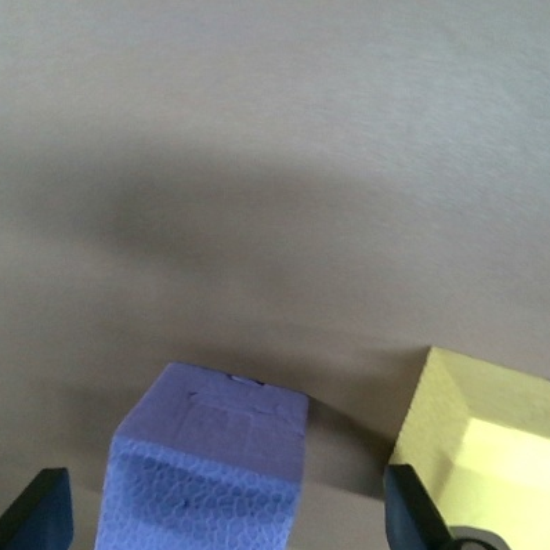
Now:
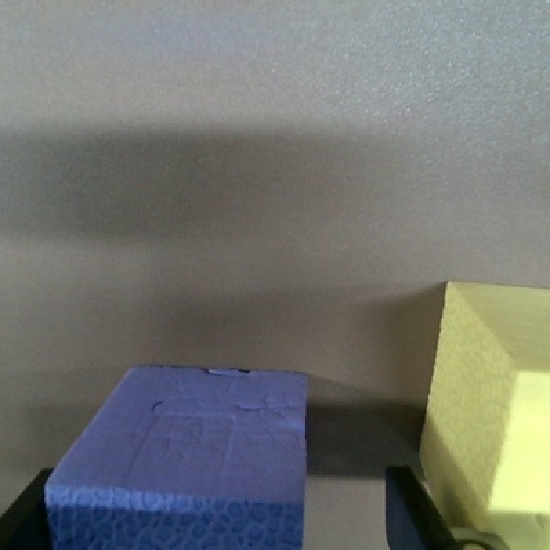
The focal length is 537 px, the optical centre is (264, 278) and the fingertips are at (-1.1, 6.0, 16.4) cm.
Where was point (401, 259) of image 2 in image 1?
[399, 321]
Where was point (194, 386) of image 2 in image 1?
[221, 386]
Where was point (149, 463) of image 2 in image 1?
[189, 435]
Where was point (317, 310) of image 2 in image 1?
[320, 347]
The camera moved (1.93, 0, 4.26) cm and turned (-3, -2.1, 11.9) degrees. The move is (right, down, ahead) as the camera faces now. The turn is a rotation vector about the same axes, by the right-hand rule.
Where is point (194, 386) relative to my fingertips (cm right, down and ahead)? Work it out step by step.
In image 1: (221, 386)
Lens distortion: small
With the camera's turn undone = (221, 386) rotated by (3, 2.1, -11.9) degrees = (261, 362)
Parallax in x = 261 − 194 = 67 px
Pixels from centre = 261 − 264 = -3 px
Depth = (focal length × move right − pixels from centre × move ahead) ÷ parallax = (537 × 1.93 − (-3) × 4.26) ÷ 67 = (1036.41 − (-12.78)) ÷ 67 = 1049.19 ÷ 67 = 15.7 cm
Right of the camera = (x − centre x) × depth ÷ focal length = (194 − 264) × 15.7 ÷ 537 = -2.0 cm
Down from the camera = (y − centre y) × depth ÷ focal length = (386 − 278) × 15.7 ÷ 537 = 3.2 cm
From the fingertips = (right, down, depth) − fingertips = (-2.0, 3.2, 15.7) − (-1.1, 6.0, 16.4) = (-0.9, -2.8, -0.7) cm
Would the fingertips close on that exact spot? no
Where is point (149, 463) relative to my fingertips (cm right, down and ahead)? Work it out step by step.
In image 1: (189, 435)
Lens distortion: small
With the camera's turn undone = (189, 435) rotated by (3, 2.1, -11.9) degrees = (240, 414)
Parallax in x = 240 − 149 = 91 px
Pixels from centre = 240 − 264 = -24 px
Depth = (focal length × move right − pixels from centre × move ahead) ÷ parallax = (537 × 1.93 − (-24) × 4.26) ÷ 91 = (1036.41 − (-102.24)) ÷ 91 = 1138.65 ÷ 91 = 12.5 cm
Right of the camera = (x − centre x) × depth ÷ focal length = (149 − 264) × 12.5 ÷ 537 = -2.7 cm
Down from the camera = (y − centre y) × depth ÷ focal length = (463 − 278) × 12.5 ÷ 537 = 4.3 cm
From the fingertips = (right, down, depth) − fingertips = (-2.7, 4.3, 12.5) − (-1.1, 6.0, 16.4) = (-1.6, -1.7, -3.9) cm
Would the fingertips close on that exact spot? no
